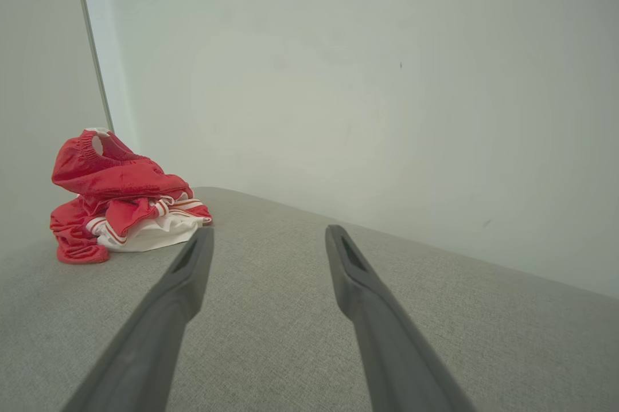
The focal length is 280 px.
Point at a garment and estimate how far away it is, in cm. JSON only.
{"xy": [113, 206], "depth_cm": 37.6}
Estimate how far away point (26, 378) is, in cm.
24.0
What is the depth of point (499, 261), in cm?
48.9
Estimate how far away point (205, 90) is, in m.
0.784
